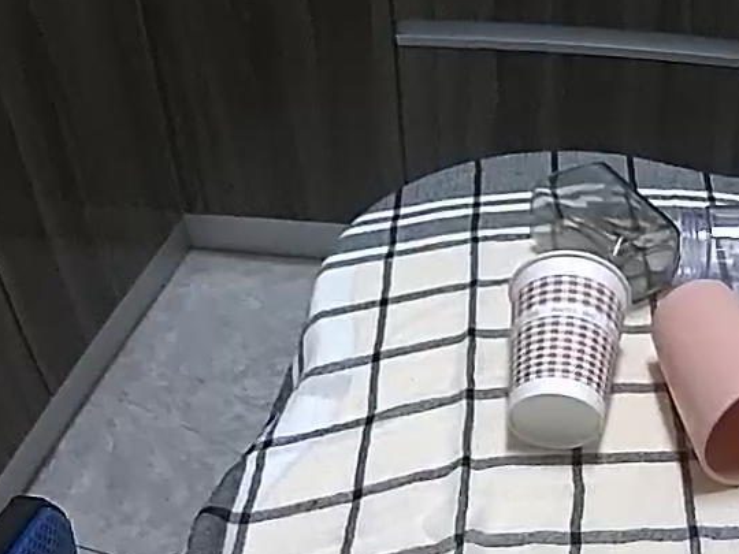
Operator: Distance of the pink cup at <731, 389> from the lens? Tell me briefly.
Robot: Around 0.38 m.
Operator: I need the length of the dotted paper cup at <564, 302>. Tell me briefly.
Robot: Approximately 0.11 m.
Operator: Check whether the width of the dotted paper cup at <564, 302> is under 0.04 m. Reply YES or NO.
Robot: NO
